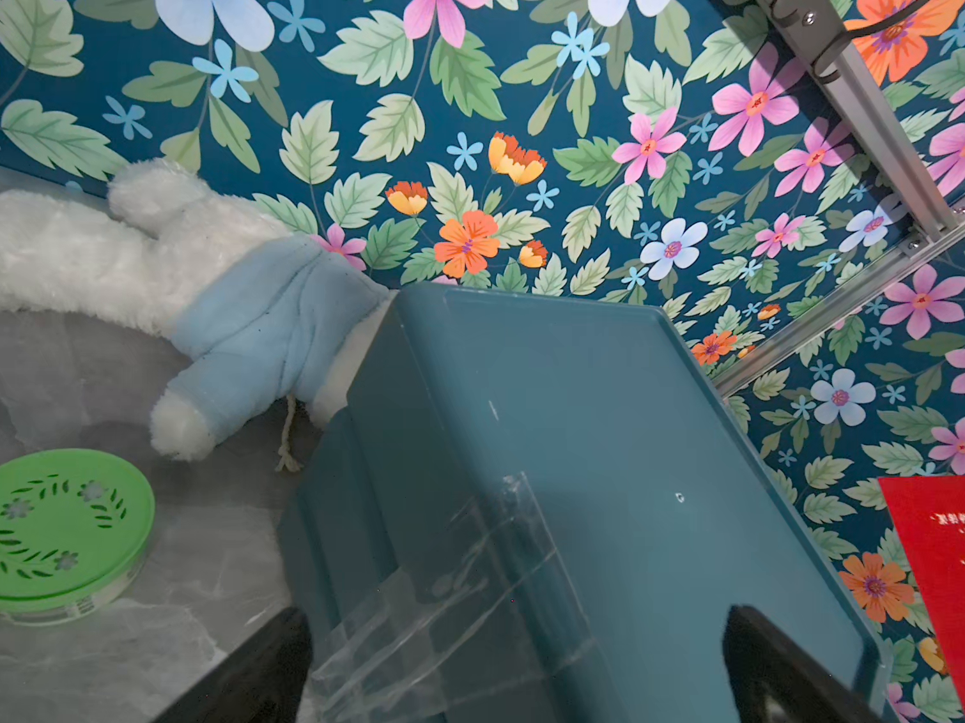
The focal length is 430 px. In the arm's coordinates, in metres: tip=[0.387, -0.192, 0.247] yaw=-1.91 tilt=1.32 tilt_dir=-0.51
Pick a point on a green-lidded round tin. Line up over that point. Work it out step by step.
Green-lidded round tin: at (45, 531)
Spot straight below the gripper: (500, 642)
Offset right in the picture ≈ -0.138 m
Offset up in the picture ≈ 0.061 m
Picture right, in the arm's axes = (cos(yaw), sin(yaw)) = (cos(-1.91), sin(-1.91)) = (-0.333, -0.943)
Picture up, in the arm's axes = (-sin(yaw), cos(yaw)) = (0.943, -0.333)
Move = offset right · picture right + offset up · picture up = -0.138 · (-0.333, -0.943) + 0.061 · (0.943, -0.333) = (0.103, 0.110) m
Target = tip + move = (0.387, -0.192) + (0.103, 0.110) = (0.490, -0.082) m
Length of the move = √(0.103² + 0.110²) = 0.151 m
Lined up already (within 0.02 m)? 0.151 ≥ 0.02, so no
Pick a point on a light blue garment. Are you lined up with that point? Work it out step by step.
Light blue garment: at (262, 331)
Spot straight below the gripper: (500, 642)
Offset right in the picture ≈ -0.105 m
Offset up in the picture ≈ 0.189 m
Picture right, in the arm's axes = (cos(yaw), sin(yaw)) = (cos(-1.91), sin(-1.91)) = (-0.333, -0.943)
Picture up, in the arm's axes = (-sin(yaw), cos(yaw)) = (0.943, -0.333)
Move = offset right · picture right + offset up · picture up = -0.105 · (-0.333, -0.943) + 0.189 · (0.943, -0.333) = (0.213, 0.036) m
Target = tip + move = (0.387, -0.192) + (0.213, 0.036) = (0.600, -0.156) m
Length of the move = √(0.213² + 0.036²) = 0.216 m
Lined up (within 0.02 m)? 0.216 ≥ 0.02, so no
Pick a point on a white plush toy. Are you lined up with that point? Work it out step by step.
White plush toy: at (203, 275)
Spot straight below the gripper: (500, 642)
Offset right in the picture ≈ -0.147 m
Offset up in the picture ≈ 0.205 m
Picture right, in the arm's axes = (cos(yaw), sin(yaw)) = (cos(-1.91), sin(-1.91)) = (-0.333, -0.943)
Picture up, in the arm's axes = (-sin(yaw), cos(yaw)) = (0.943, -0.333)
Move = offset right · picture right + offset up · picture up = -0.147 · (-0.333, -0.943) + 0.205 · (0.943, -0.333) = (0.242, 0.070) m
Target = tip + move = (0.387, -0.192) + (0.242, 0.070) = (0.629, -0.122) m
Length of the move = √(0.242² + 0.070²) = 0.252 m
Lined up (within 0.02 m)? 0.252 ≥ 0.02, so no
